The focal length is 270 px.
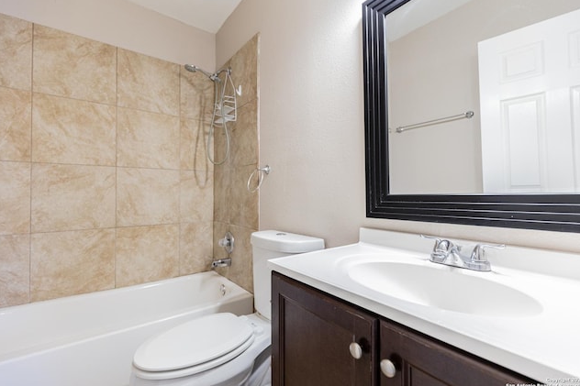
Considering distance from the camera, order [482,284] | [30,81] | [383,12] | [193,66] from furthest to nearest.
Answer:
[193,66] > [30,81] > [383,12] > [482,284]

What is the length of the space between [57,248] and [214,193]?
3.52 feet

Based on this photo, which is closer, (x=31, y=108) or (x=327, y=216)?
(x=327, y=216)

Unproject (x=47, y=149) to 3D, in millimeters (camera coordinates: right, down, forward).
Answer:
(-1498, -266, 1664)

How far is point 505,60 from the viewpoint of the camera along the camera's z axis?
772 mm

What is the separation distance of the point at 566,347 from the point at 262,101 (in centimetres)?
163

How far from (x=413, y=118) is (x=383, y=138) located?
0.41ft

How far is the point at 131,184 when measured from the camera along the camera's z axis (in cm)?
194

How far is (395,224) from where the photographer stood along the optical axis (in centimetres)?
98

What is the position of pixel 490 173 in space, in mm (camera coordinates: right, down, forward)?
(587, -56, 785)

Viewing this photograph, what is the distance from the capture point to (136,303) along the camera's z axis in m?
1.86

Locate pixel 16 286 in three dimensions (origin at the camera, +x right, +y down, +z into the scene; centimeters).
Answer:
(-161, 55, 159)

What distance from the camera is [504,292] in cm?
62

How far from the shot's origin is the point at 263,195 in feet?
5.48

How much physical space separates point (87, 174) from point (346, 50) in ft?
5.82

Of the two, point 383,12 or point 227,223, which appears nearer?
point 383,12

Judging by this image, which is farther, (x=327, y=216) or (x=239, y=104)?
(x=239, y=104)

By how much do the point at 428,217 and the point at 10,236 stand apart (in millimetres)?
2203

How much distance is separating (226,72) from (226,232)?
1245 mm

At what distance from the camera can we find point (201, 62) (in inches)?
89.4

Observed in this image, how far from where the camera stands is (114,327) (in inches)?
54.0

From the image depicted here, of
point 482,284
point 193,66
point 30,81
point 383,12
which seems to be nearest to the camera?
point 482,284

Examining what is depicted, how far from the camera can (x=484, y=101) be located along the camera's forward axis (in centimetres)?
81
